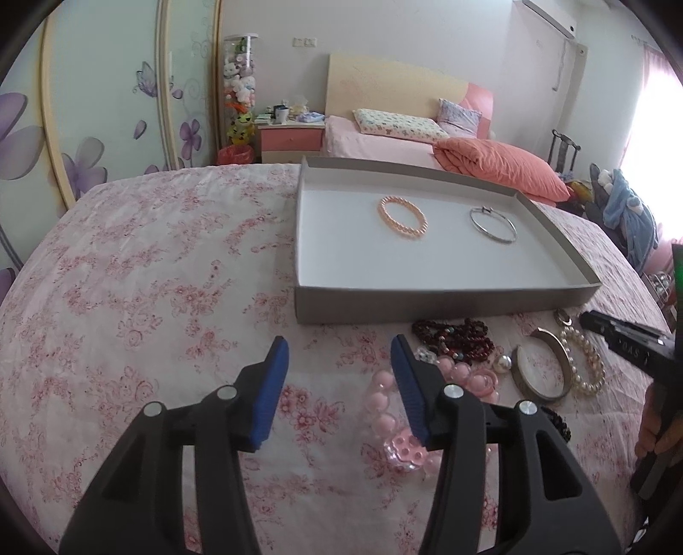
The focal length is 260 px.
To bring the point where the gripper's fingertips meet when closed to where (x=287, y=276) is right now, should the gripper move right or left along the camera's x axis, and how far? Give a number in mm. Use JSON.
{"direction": "left", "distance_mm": 39}

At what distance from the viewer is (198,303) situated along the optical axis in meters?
0.166

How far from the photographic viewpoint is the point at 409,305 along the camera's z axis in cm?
15.8

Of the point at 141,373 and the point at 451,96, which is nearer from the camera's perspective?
the point at 141,373

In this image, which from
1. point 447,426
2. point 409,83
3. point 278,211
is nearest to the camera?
point 447,426

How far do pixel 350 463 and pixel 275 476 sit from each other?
38 millimetres

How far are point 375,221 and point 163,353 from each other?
0.716 feet

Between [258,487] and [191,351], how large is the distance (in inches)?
3.59

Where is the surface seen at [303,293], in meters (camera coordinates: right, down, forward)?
(-0.020, 0.008, 0.142)

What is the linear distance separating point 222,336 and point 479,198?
0.363 meters

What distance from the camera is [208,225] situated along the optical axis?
0.230m

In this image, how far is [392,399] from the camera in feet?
0.445

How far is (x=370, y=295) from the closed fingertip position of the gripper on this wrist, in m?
0.035

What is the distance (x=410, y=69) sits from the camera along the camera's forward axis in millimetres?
1545

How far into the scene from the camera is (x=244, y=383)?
80 mm

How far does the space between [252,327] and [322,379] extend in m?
0.056

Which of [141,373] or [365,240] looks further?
[365,240]

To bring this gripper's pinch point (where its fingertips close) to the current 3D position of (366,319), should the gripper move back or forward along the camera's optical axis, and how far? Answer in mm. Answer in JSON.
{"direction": "forward", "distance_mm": 36}

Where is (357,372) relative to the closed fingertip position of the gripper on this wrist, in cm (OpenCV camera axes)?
(1.0, 2.0, 1.6)

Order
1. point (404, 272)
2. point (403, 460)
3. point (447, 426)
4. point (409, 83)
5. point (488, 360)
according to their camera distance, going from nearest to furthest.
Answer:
point (447, 426)
point (403, 460)
point (488, 360)
point (404, 272)
point (409, 83)

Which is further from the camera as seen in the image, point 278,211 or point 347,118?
point 347,118

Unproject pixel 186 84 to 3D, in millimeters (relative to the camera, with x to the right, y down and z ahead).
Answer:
(-940, -1183, 1057)

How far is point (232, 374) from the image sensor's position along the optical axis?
135mm

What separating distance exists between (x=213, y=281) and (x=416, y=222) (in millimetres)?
204

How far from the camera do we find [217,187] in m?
0.288

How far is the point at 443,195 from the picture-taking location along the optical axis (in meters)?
0.320

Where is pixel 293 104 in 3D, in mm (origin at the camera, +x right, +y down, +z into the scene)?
(-372, -1377, 1726)
